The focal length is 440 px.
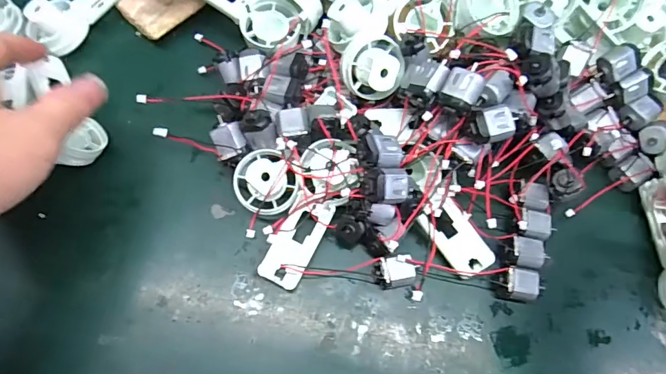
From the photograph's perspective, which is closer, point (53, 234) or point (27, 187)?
point (27, 187)

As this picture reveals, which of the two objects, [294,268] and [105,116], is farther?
[105,116]

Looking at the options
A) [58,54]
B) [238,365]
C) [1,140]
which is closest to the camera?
[1,140]

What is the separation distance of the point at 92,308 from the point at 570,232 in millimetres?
304

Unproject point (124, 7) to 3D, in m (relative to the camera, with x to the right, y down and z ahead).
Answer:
(-0.153, -0.131, 0.328)

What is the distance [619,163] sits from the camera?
11.72 inches

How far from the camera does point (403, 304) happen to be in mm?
269

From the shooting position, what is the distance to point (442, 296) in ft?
0.894

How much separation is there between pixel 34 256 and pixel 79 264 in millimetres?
27

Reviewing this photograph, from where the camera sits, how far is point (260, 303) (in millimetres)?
265

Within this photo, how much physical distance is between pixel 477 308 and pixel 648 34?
0.227 meters

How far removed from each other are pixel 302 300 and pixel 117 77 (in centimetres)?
20.7

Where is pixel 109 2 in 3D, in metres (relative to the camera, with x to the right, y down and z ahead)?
(-0.165, -0.135, 0.330)

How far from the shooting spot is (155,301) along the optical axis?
26.3 cm

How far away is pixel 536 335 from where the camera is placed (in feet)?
0.868

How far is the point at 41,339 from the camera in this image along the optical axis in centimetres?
25.0

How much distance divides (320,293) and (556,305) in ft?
0.485

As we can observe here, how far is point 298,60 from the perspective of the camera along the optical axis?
292mm

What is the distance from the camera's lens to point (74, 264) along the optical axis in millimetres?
268

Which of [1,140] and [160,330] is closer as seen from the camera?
[1,140]

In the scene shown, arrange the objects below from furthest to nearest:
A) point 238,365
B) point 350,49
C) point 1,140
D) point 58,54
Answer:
point 58,54, point 350,49, point 238,365, point 1,140

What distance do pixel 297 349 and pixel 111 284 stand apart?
0.121 metres

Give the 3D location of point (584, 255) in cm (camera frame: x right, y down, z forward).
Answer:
(16.2, 4.4, 28.1)
